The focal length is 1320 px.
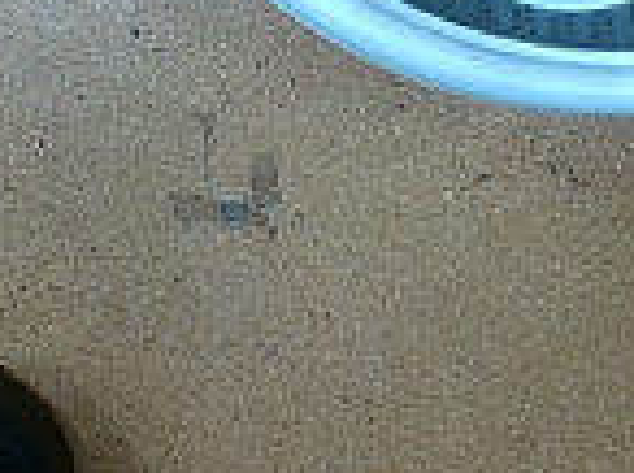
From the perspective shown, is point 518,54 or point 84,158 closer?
point 518,54

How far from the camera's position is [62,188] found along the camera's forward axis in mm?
547

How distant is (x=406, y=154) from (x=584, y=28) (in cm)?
19.9

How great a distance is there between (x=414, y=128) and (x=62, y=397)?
18.8 centimetres

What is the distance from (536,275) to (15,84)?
22.5 centimetres

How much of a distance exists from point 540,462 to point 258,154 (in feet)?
0.59

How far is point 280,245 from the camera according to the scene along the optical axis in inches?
21.59

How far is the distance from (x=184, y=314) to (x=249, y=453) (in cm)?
6.8

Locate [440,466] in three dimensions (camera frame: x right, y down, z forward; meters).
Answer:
(0.053, 0.098, 0.571)

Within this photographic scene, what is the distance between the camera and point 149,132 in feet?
1.77

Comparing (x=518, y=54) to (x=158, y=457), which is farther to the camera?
(x=158, y=457)

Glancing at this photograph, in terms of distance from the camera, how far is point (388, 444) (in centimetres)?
57.0

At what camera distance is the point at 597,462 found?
0.57 m

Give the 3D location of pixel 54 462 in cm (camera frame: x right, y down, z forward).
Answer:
(-10.7, 9.2, 55.6)

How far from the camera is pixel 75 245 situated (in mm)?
553

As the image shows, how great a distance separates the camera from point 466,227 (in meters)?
0.54

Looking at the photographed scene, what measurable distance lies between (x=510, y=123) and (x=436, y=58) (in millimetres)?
201

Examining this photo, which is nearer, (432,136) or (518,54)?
(518,54)

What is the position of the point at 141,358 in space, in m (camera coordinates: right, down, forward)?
(-0.073, 0.051, 0.565)

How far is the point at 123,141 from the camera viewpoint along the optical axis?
0.54 metres

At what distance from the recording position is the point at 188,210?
1.792 feet
